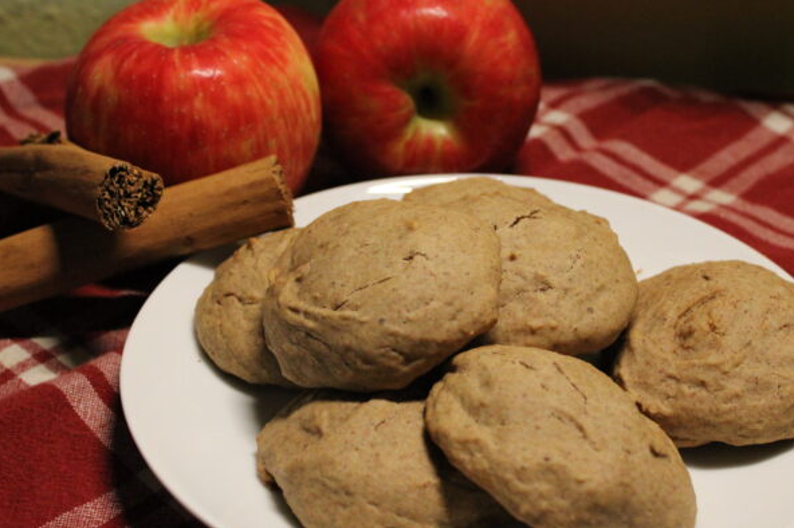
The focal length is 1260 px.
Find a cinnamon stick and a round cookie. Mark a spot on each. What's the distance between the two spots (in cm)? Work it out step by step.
Cinnamon stick: at (70, 180), depth ≈ 40.5 cm
Round cookie: at (381, 294), depth ≈ 32.2 cm
Offset in the image plane ≈ 10.8 cm
Depth offset = 40.5 − 32.2 = 8.3 cm
Total distance = √(offset in the image plane² + depth offset²) = √(10.8² + 8.3²) = 13.6 cm
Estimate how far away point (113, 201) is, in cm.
38.8
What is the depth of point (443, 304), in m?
0.320
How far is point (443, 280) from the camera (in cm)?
32.2
